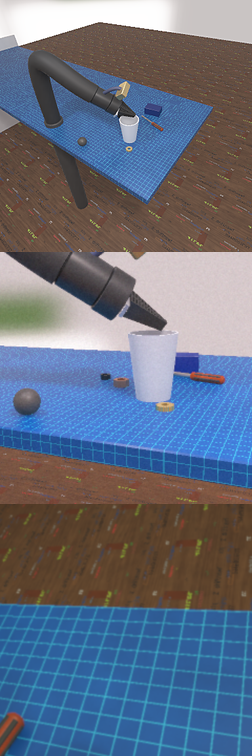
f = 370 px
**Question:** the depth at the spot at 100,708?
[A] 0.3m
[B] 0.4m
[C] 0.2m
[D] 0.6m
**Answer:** [A]

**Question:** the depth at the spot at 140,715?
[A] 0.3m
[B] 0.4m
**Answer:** [A]

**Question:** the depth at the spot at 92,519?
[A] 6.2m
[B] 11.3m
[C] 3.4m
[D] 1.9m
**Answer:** [D]

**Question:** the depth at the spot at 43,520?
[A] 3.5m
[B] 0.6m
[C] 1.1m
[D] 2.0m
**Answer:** [D]

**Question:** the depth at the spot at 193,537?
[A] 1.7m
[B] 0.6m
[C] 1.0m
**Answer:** [A]

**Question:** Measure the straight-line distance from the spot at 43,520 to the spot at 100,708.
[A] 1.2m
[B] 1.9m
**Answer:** [B]

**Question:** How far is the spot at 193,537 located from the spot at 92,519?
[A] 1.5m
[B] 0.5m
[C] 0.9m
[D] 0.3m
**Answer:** [B]

